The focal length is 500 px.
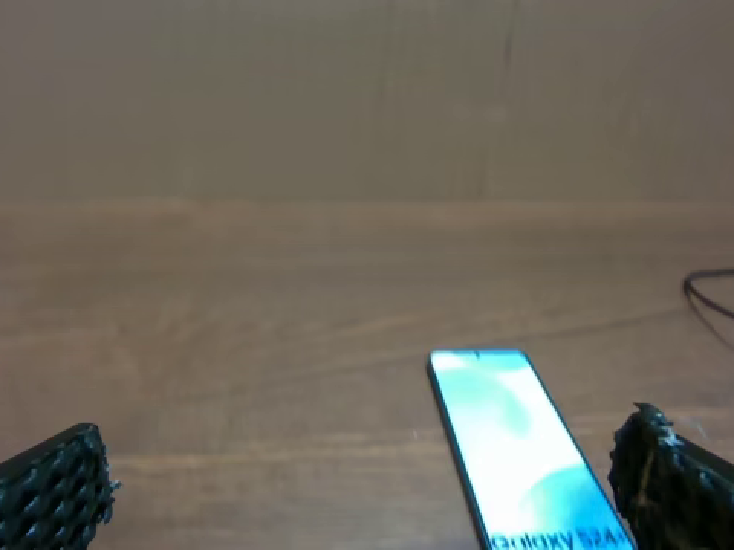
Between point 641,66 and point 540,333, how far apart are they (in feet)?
1.369

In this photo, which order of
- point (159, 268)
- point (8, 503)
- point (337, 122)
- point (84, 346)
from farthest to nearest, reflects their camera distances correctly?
point (337, 122) > point (159, 268) > point (84, 346) > point (8, 503)

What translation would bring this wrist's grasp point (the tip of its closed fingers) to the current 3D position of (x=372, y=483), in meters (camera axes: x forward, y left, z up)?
(0.182, -0.007, -0.083)

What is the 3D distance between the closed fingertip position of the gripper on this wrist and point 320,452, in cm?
21.0

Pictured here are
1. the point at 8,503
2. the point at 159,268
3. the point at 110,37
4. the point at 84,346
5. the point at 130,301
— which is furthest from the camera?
the point at 110,37

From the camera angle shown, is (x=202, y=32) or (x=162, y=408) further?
(x=202, y=32)

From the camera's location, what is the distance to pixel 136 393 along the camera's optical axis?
12.45 inches

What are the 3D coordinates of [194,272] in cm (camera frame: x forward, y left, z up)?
(44.7, 15.7, 0.2)

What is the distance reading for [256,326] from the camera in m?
0.389

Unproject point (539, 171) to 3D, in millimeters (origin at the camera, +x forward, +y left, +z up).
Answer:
(662, -226, 136)

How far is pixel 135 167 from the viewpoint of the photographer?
1.819ft

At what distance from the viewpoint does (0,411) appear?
29.4cm

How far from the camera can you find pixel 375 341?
38.5cm

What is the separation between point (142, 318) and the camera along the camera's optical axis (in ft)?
1.258

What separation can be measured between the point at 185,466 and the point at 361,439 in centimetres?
10.3

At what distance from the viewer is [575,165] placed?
0.667m

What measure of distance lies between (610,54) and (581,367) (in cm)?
42.4

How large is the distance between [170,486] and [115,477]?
0.031m

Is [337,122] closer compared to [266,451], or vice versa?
[266,451]

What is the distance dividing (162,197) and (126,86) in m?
0.127

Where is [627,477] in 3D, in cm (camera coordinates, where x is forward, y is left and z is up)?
(9.2, -4.8, -3.7)

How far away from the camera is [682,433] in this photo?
331mm

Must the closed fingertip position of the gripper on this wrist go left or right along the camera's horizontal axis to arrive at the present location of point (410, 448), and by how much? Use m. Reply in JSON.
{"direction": "right", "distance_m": 0.031}

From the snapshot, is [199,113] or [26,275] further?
[199,113]

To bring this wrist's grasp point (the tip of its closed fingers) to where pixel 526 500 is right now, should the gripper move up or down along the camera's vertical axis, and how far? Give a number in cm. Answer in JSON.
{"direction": "down", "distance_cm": 8.7}

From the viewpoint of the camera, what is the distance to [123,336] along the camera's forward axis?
0.362 m

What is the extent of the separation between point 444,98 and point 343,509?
1.571 ft
